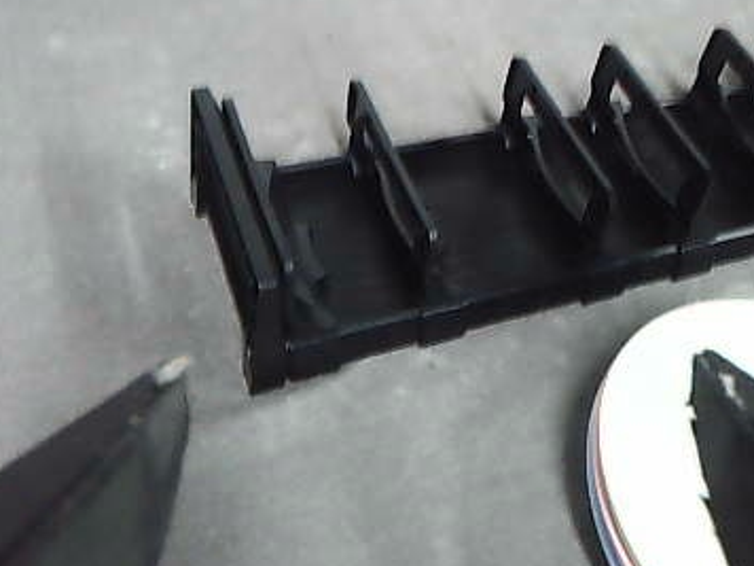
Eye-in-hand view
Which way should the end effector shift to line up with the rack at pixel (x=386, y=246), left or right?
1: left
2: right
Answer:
1
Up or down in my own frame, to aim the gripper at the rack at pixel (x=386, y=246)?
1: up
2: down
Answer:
2
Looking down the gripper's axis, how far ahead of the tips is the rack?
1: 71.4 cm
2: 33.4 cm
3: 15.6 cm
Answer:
2
